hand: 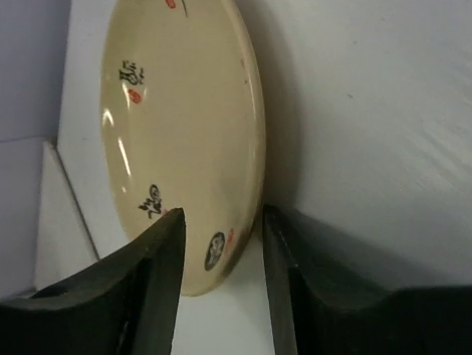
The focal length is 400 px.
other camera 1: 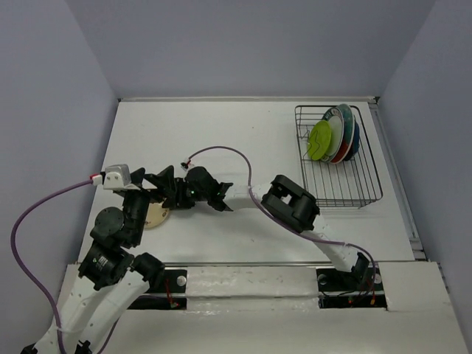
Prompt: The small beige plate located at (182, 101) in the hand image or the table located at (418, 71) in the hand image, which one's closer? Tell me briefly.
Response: That would be the table.

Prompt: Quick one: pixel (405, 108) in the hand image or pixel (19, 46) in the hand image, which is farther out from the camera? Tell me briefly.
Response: Pixel (19, 46) in the hand image is farther.

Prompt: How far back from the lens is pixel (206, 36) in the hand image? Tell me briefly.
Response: Its depth is about 6.2 inches.

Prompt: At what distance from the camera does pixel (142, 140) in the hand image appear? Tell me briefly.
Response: Roughly 8.7 inches.

